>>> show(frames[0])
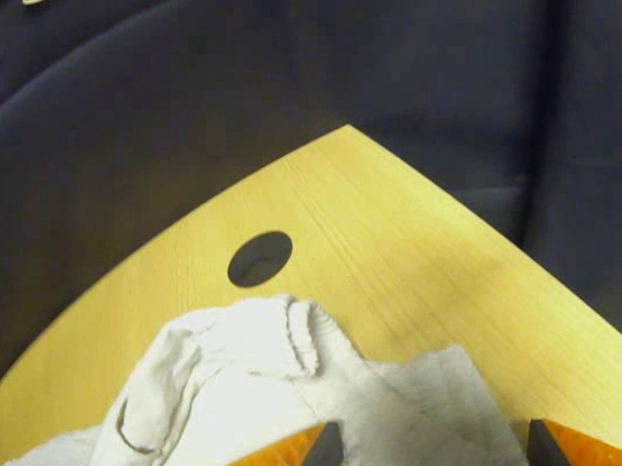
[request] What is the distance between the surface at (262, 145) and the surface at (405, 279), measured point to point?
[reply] Roughly 9.4 inches in a straight line.
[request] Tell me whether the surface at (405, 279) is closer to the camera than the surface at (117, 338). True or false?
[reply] True.
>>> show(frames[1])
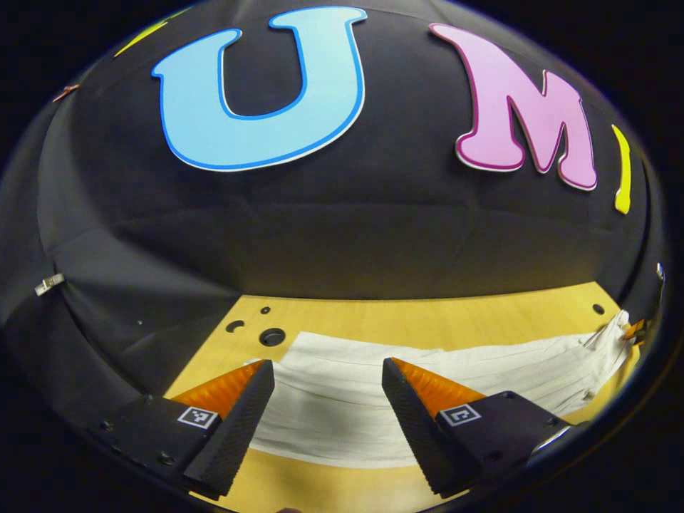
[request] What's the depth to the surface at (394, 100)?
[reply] The camera is 7.9 inches from the surface at (394, 100).
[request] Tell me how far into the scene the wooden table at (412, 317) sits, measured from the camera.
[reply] 17.3 inches from the camera.
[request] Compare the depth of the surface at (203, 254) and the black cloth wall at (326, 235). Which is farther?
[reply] That would be the surface at (203, 254).
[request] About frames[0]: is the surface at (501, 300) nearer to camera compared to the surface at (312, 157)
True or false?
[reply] True.
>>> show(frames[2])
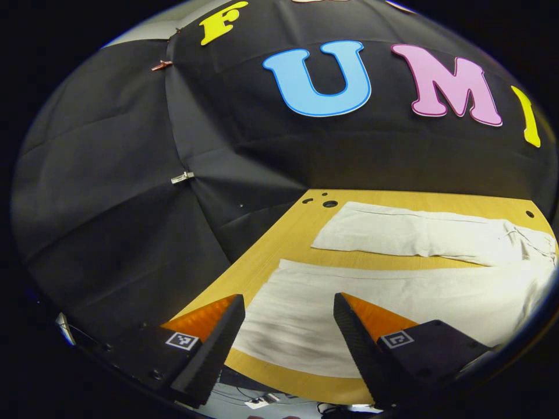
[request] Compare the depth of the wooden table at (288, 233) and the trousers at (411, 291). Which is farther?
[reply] The wooden table is the farther one.
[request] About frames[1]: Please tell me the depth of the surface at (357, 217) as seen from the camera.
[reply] Close to 12.8 inches.
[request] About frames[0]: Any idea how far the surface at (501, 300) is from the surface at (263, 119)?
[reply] I'd say 11.6 inches.
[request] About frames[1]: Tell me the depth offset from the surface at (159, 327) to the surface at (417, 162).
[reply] Looks like -7.2 inches.
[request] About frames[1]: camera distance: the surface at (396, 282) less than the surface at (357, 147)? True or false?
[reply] False.
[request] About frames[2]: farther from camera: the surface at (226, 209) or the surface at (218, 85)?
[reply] I'd go with the surface at (226, 209).
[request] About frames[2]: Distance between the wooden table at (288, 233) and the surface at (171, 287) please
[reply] I get 24.1 inches.
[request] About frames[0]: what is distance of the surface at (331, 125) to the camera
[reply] About 15.1 inches from the camera.
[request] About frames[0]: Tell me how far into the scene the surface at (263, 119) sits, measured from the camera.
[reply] That's 14.2 inches.
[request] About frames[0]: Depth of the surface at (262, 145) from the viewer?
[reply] Roughly 14.9 inches from the viewpoint.
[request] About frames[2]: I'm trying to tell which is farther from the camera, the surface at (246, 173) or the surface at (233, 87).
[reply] The surface at (246, 173), it's more distant.
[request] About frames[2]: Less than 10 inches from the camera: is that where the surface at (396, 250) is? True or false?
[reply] False.
